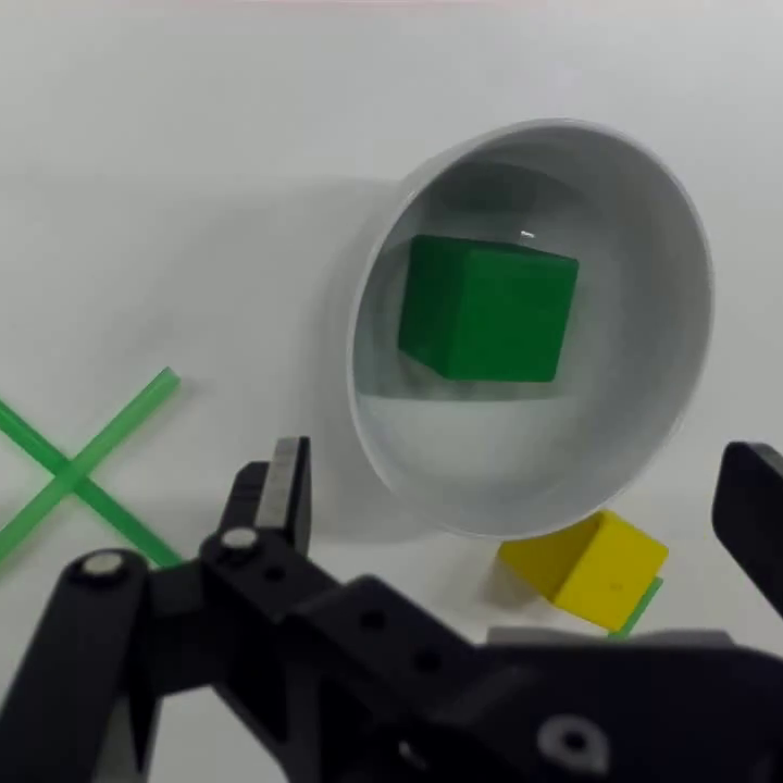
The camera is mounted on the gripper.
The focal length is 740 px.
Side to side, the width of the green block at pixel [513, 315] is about 6.9 cm.
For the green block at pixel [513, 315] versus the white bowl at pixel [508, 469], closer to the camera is the green block.
